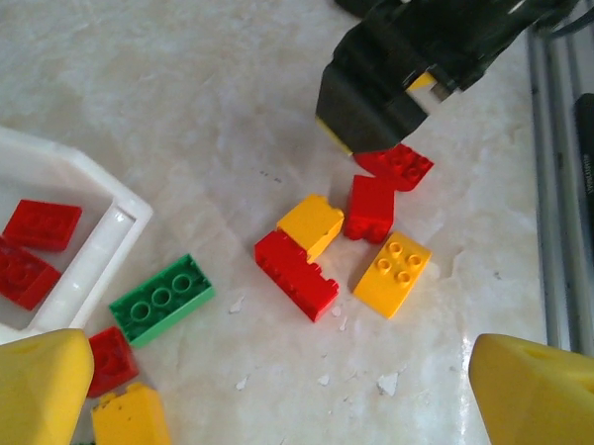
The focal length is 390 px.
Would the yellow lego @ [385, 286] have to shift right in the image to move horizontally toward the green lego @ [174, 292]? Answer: no
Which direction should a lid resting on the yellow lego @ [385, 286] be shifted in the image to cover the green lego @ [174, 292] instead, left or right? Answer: left
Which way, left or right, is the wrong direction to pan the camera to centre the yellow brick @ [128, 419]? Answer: right
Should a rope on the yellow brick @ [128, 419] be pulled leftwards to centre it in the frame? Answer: no
